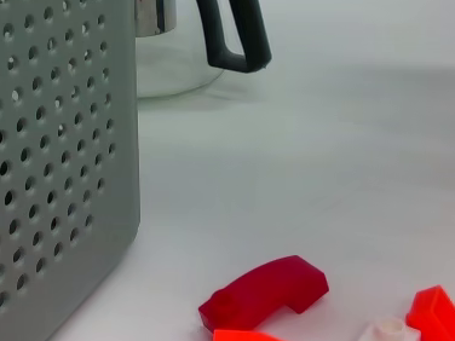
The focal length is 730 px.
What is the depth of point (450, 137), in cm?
40.5
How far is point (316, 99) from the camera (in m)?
0.47
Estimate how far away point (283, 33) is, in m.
0.61
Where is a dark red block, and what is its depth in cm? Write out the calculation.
Location: (293, 283)
Endpoints: (200, 315), (323, 274)
Span in pixels = sqrt((323 - 200)**2 + (315 - 274)**2) = 130 px
True span ~ 5.0 cm
Depth = focal length * true span / span in pixels = 730 * 5.0 / 130 = 28.1 cm
